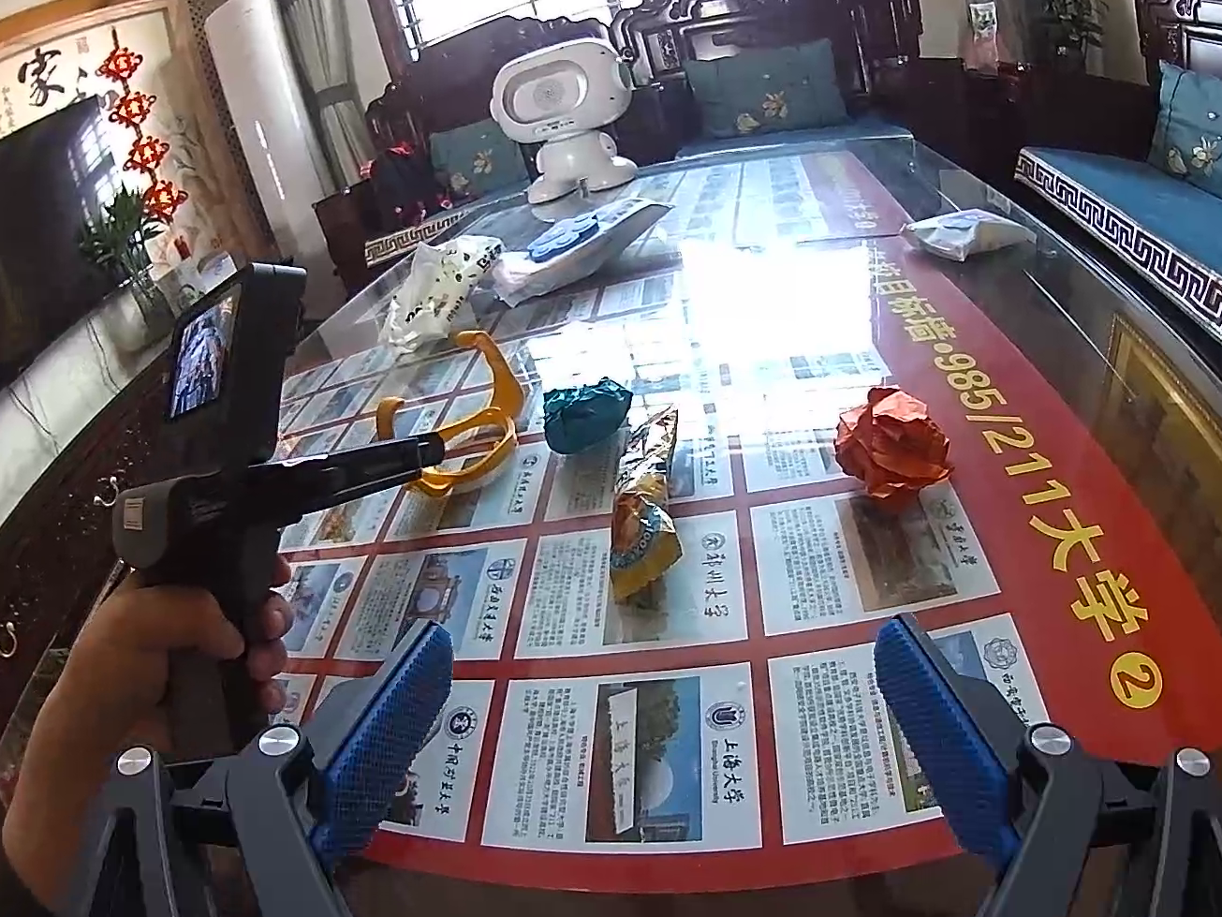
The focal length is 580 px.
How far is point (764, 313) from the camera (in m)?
0.418
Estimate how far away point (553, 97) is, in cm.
85.2
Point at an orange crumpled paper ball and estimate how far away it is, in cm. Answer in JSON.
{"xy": [893, 447], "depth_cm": 23.4}
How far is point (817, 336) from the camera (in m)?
0.373
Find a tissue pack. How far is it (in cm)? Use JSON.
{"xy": [966, 231], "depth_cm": 42.1}
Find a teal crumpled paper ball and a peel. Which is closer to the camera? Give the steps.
Teal crumpled paper ball: pixel (586, 414), depth: about 30.4 cm
Peel: pixel (490, 419), depth: about 36.6 cm
Depths: 30.4 < 36.6
Closer: teal crumpled paper ball
